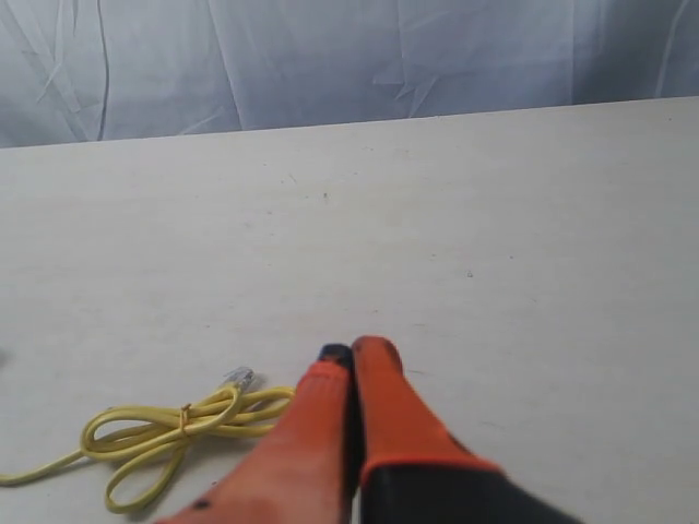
How much distance separates the camera from the spot at <692, 288>? (in m) Roughly is fine. Answer in JSON.
Answer: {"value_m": 0.38}
How much distance separates the camera from the spot at <498, 485>? (in m) Roughly is fine. Answer in JSON.
Answer: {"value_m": 0.07}
How much distance separates the camera from the spot at <401, 251>? (in m) Roughly is fine. Answer in JSON.
Answer: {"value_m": 0.44}
